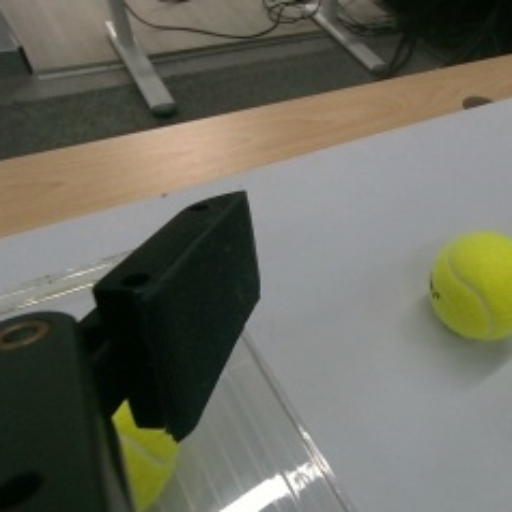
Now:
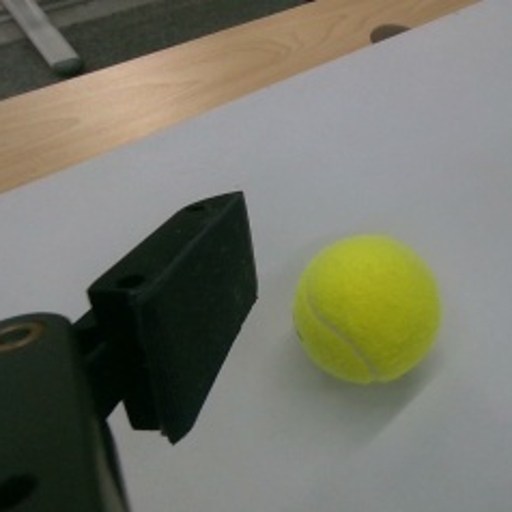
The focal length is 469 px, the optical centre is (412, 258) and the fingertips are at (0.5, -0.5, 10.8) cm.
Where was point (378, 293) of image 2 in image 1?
[504, 265]
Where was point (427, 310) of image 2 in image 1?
out of view
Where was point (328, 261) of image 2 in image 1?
[465, 242]
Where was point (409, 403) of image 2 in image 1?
[503, 365]
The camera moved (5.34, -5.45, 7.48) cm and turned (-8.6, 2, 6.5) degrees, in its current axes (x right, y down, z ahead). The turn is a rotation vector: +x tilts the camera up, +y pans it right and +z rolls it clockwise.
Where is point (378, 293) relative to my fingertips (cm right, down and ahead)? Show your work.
Same point in image 1: (504, 265)
Lens distortion: small
Without the rotation = (504, 265) rotated by (8.6, -2, -6.5) degrees = (484, 185)
Shift in y = 185 − 293 = -108 px
Pixels from centre = 185 − 258 = -73 px
Depth = (focal length × move down − pixels from centre × move ahead) ÷ shift = (469 × (-5.45) − (-73) × 7.48) ÷ (-108) = (-2556.05 − (-546.04)) ÷ (-108) = -2010.01 ÷ (-108) = 18.6 cm
Right of the camera = (x − centre x) × depth ÷ focal length = (378 − 412) × 18.6 ÷ 469 = -1.3 cm
Down from the camera = (y − centre y) × depth ÷ focal length = (293 − 258) × 18.6 ÷ 469 = 1.4 cm
Offset = (right, down, depth) − fingertips = (-1.3, 1.4, 18.6) − (0.5, -0.5, 10.8) = (-1.8, 1.9, 7.8) cm
Between the fingers? no
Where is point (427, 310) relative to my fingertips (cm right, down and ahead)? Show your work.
Same point in image 1: out of view, so can't triangulate
Estimated depth ≈ 19.7 cm
Right of the camera = (x − centre x) × depth ÷ focal length = (427 − 412) × 19.7 ÷ 469 = 0.6 cm
Down from the camera = (y − centre y) × depth ÷ focal length = (310 − 258) × 19.7 ÷ 469 = 2.2 cm
Offset = (right, down, depth) − fingertips = (0.6, 2.2, 19.7) − (0.5, -0.5, 10.8) = (0.1, 2.7, 8.9) cm
Between the fingers? no
